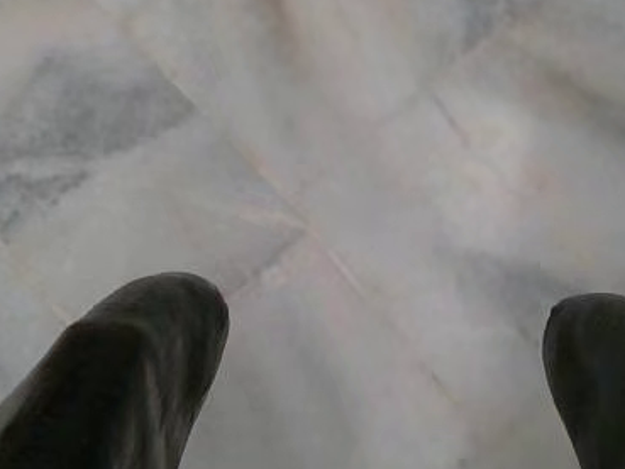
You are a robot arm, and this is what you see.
- estimated depth of point (417, 253): 68.3 centimeters
- point (483, 254) distance from point (83, 43): 48.6 centimeters
- camera depth of point (478, 317): 66.7 centimeters
- sensor-to-point (144, 185) distance: 71.3 centimeters
- point (483, 254) z-depth: 67.9 centimeters
